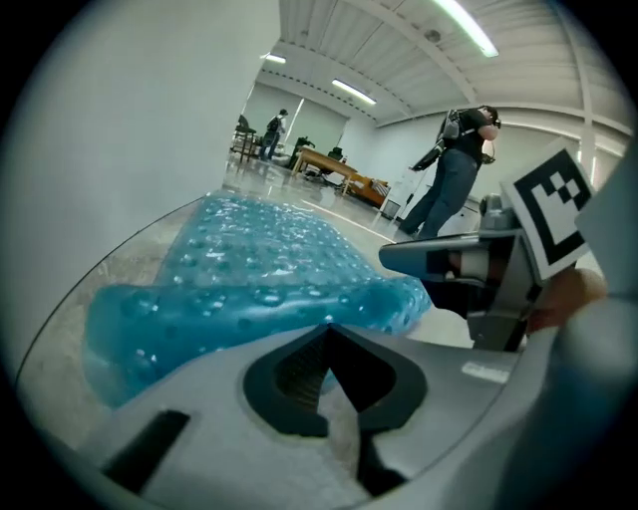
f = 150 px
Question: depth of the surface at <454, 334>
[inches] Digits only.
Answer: 9.9

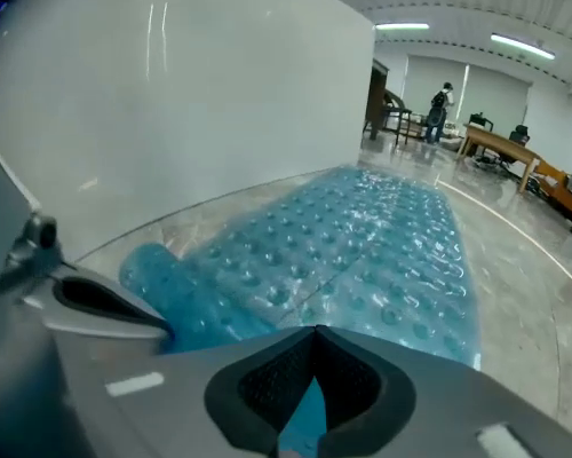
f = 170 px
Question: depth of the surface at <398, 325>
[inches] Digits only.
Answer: 5.8

